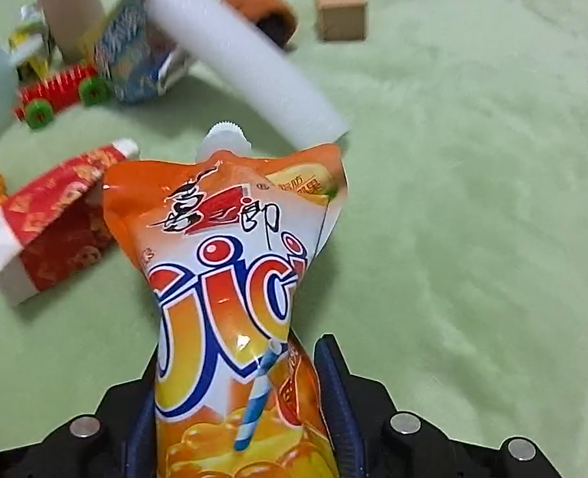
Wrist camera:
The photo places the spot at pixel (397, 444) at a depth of 7.3 centimeters.
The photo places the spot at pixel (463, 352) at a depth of 14.8 centimeters.
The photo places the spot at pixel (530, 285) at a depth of 16.5 centimeters.
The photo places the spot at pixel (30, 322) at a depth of 14.6 centimeters.
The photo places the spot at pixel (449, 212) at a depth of 18.2 centimeters.
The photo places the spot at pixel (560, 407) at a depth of 13.9 centimeters.
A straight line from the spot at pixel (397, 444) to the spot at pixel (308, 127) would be 14.2 centimeters long.
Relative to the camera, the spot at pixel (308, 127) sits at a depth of 17.9 centimeters.
